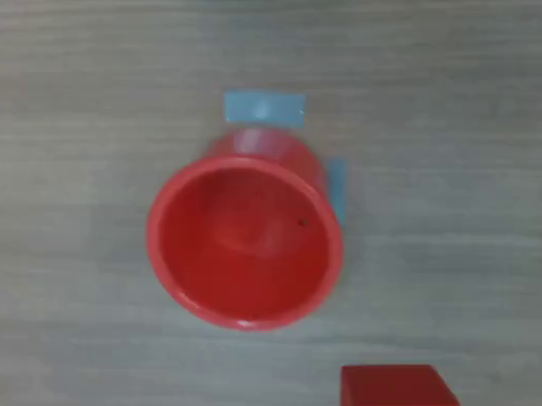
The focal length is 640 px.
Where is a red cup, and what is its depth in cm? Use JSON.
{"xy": [244, 243], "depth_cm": 37.3}
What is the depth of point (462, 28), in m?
0.321
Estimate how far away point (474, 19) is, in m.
0.319
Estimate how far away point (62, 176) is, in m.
0.381
